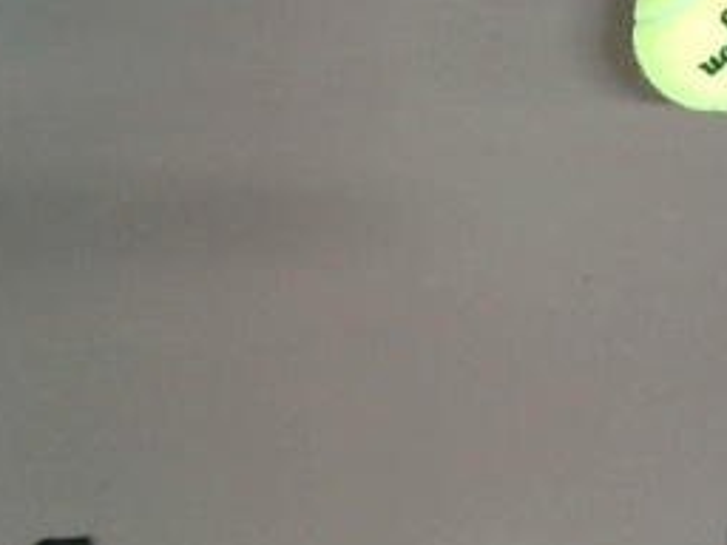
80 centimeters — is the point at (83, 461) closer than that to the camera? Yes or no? Yes.
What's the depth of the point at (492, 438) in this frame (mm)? About 543 millimeters.
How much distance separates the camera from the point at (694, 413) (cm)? About 52.9 centimeters.
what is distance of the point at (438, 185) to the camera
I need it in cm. About 49.7 centimeters.
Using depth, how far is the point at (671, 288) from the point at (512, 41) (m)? About 0.139 meters.
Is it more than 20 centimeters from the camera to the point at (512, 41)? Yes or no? Yes.
